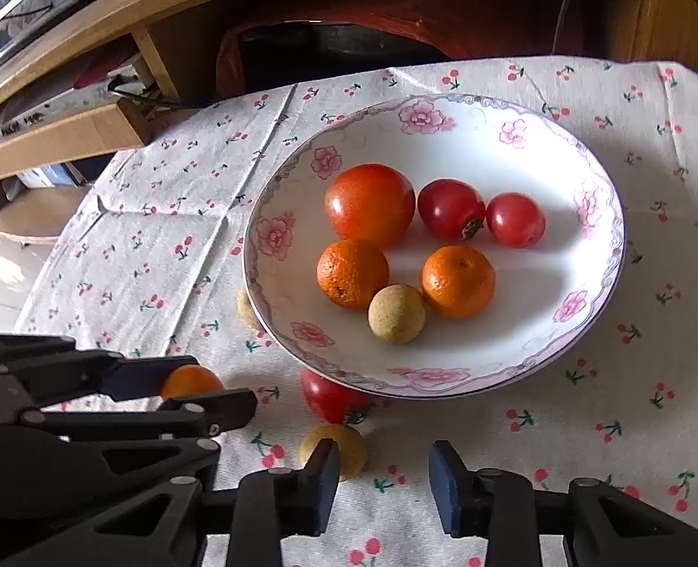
Question: From where this photo was taken, how far away is pixel (253, 271)?
Answer: 21.1 cm

Question: If I'm looking through this camera, how far away is pixel (590, 500)?
Answer: 7.0 cm

Question: Say the depth of pixel (63, 553).
Answer: 5.0 cm

Question: Range to pixel (397, 561)?
Answer: 15.3 cm

Question: What's the z-distance of pixel (145, 238) from the camera?
Answer: 29.9 cm

Question: How far does pixel (331, 249) lie from the point of view of this shot?
Answer: 20.2 cm

